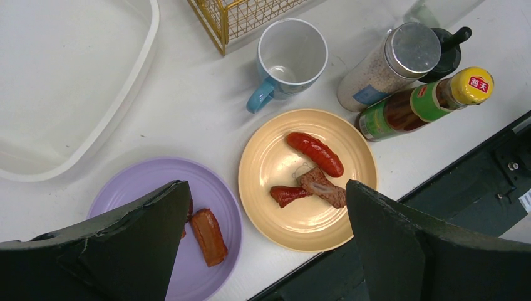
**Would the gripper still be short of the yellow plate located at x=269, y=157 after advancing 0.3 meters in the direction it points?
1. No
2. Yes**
1

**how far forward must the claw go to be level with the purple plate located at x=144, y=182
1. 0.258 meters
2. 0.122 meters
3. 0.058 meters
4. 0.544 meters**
2

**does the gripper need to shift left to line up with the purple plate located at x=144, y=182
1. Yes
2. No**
1

